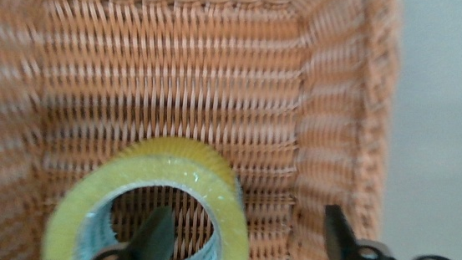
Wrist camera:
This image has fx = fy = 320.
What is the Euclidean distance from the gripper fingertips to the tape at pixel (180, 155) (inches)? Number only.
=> 1.9
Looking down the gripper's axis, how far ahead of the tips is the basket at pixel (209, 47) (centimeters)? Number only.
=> 6.1
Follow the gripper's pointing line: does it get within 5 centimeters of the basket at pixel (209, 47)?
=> No
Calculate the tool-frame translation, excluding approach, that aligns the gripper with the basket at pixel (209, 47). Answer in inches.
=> left: 1.1 and up: 3.5
